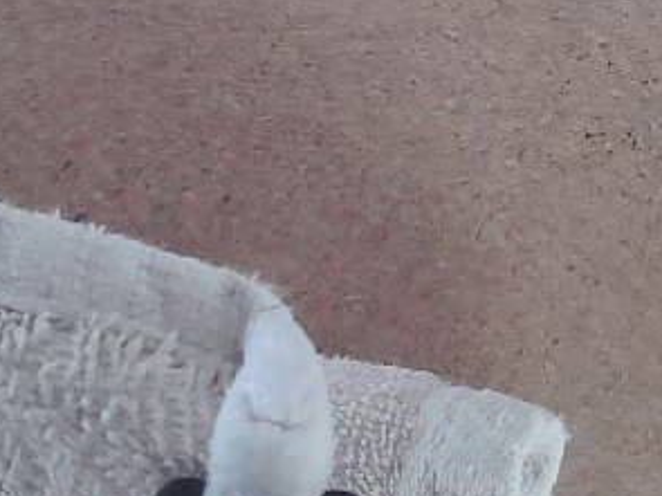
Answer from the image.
(1) What's the 3D distance the spot at (622, 279) to the spot at (429, 198)?
A) 0.042 m
B) 0.016 m
C) 0.067 m
D) 0.026 m
Solution: A)
(2) I want to know how far the spot at (622, 279) is from the camera.
A) 0.233 m
B) 0.334 m
Solution: A)
(3) What depth would a depth sensor at the camera report for the spot at (526, 344)?
A) 0.366 m
B) 0.235 m
Solution: B)
